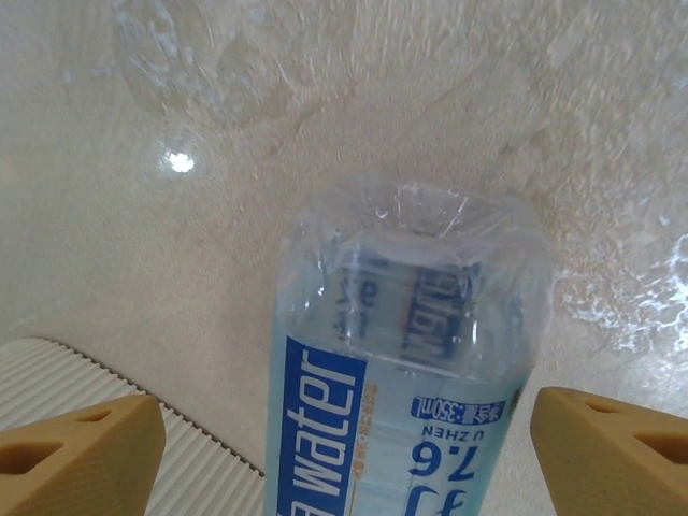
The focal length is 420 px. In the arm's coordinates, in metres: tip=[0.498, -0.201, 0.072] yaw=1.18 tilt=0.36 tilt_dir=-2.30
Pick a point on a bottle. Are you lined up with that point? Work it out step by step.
Bottle: pixel (412, 309)
Going straight down, the gripper lands at: (343, 408)
Error right in the image ≈ 0.015 m
Error up in the image ≈ 0.031 m
Image right, in the arm's axes = (cos(yaw), sin(yaw)) = (cos(1.18), sin(1.18)) = (0.381, 0.925)
Image up, in the arm's axes = (-sin(yaw), cos(yaw)) = (-0.925, 0.381)
Move = error right * image right + error up * image up = 0.015 * (0.381, 0.925) + 0.031 * (-0.925, 0.381) = (-0.023, 0.026) m
Target = tip + move = (0.498, -0.201) + (-0.023, 0.026) = (0.475, -0.175) m
Distance to move = sqrt((-0.023)^2 + 0.026^2) = 0.035 m
Lined up (within 0.02 m)? 0.035 >= 0.02, so no
